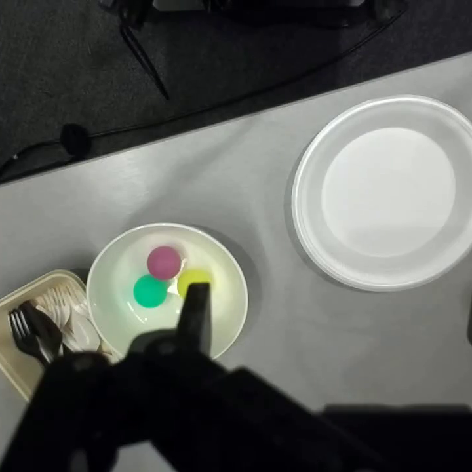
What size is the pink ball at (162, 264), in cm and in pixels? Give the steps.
True span ≈ 4.1 cm
Edge pixels: (156, 278), (172, 246)
Apparent span = √((172 - 156)² + (278 - 246)²) = 36 px
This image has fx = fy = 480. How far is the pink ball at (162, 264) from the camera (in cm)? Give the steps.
Depth = focal length × true span / apparent span = 480 × 4.1 / 36 = 54.7 cm
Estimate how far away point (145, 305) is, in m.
0.566
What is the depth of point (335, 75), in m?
1.244
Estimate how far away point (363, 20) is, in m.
1.214
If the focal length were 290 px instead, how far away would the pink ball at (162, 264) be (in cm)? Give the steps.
Depth = focal length × true span / apparent span = 290 × 4.1 / 36 = 33.0 cm
